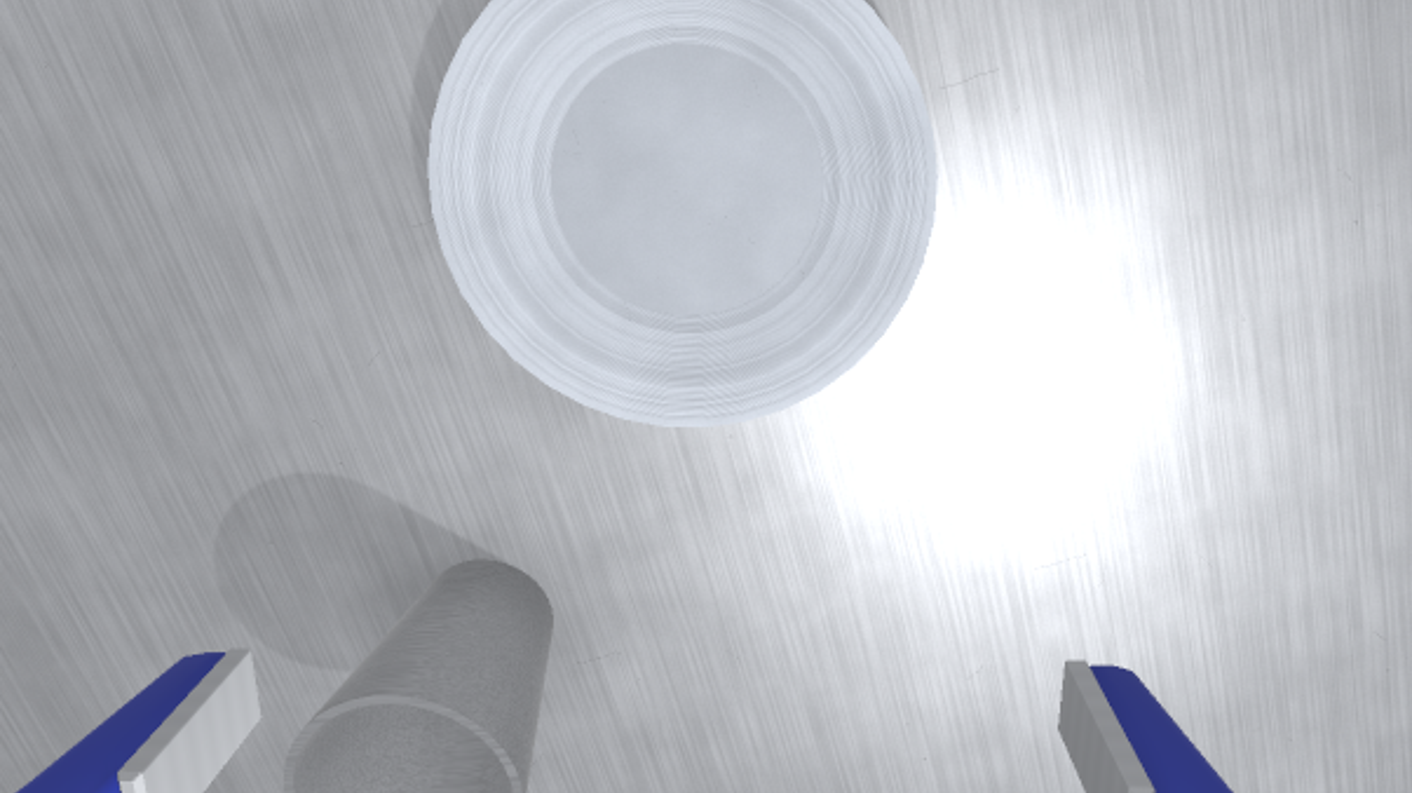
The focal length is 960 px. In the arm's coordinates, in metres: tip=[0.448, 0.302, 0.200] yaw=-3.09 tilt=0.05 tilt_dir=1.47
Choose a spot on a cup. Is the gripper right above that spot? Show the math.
Cup: at (421, 763)
Where the gripper would land: (742, 202)
Error right in the image ≈ -0.110 m
Error up in the image ≈ -0.193 m
Image right, in the arm's axes = (cos(yaw), sin(yaw)) = (cos(-3.09), sin(-3.09)) = (-0.999, -0.052)
Image up, in the arm's axes = (-sin(yaw), cos(yaw)) = (0.052, -0.999)
Move = error right * image right + error up * image up = -0.110 * (-0.999, -0.052) + (-0.193) * (0.052, -0.999) = (0.100, 0.199) m
Target = tip + move = (0.448, 0.302) + (0.100, 0.199) = (0.548, 0.501) m
Distance to move = sqrt(0.100^2 + 0.199^2) = 0.223 m
Lined up (within 0.02 m)? 0.223 >= 0.02, so no
